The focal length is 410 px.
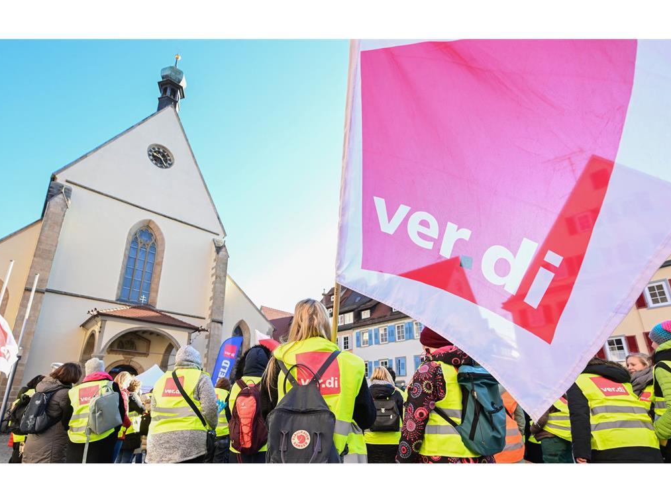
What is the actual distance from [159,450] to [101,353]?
15.5 metres

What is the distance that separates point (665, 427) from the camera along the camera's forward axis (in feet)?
9.75

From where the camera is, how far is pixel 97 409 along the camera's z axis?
4.40 meters

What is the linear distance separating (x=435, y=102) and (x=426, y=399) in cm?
179

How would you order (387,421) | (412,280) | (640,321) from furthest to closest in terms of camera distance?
(640,321), (387,421), (412,280)

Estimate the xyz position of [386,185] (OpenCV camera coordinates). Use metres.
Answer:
(0.30, -0.38, 2.37)

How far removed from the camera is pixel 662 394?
312 cm

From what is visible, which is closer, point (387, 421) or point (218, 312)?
point (387, 421)

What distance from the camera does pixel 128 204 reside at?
2091 centimetres

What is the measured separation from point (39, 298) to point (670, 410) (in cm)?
1981

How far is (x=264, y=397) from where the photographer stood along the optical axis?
8.65 feet

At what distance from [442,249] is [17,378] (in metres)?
18.9

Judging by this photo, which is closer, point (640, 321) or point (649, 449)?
point (649, 449)

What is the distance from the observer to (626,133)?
5.29ft

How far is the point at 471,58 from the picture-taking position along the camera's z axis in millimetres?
2180

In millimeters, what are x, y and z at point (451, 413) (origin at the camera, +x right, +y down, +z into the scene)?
(714, 997, 2492)

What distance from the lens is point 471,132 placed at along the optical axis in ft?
6.90

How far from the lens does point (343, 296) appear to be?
39776mm

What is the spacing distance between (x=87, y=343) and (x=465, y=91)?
66.6 feet

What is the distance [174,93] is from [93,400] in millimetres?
28415

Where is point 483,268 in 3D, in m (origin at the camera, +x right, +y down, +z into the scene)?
(0.67, 0.08, 1.82)

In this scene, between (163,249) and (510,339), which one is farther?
(163,249)

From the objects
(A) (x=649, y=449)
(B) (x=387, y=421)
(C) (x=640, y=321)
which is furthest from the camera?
(C) (x=640, y=321)
